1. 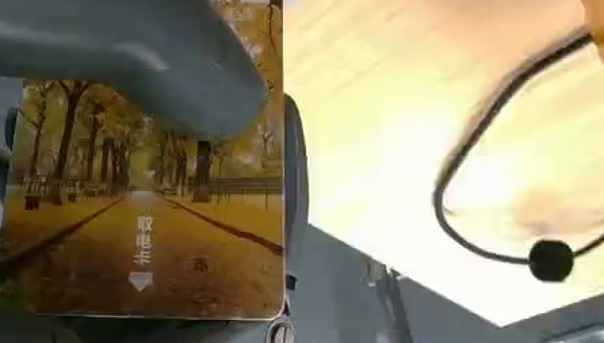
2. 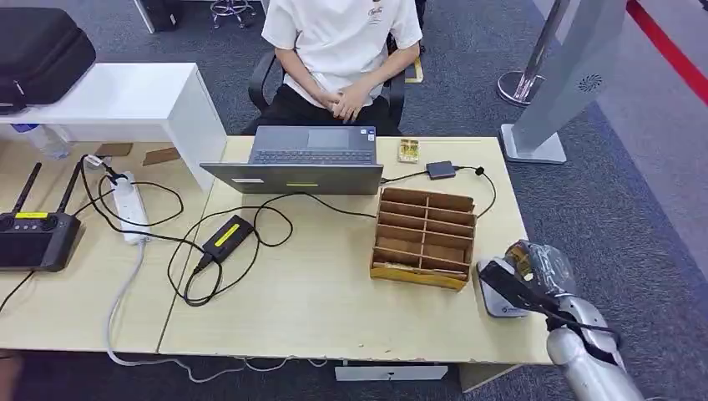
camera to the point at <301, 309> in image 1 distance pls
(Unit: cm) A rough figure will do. Estimated at 142 centimetres.
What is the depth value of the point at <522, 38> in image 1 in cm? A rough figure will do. Around 23 centimetres.
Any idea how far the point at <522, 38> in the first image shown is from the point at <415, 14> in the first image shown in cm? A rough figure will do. Looks like 5 centimetres.
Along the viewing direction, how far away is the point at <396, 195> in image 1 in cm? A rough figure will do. 31 centimetres, roughly.
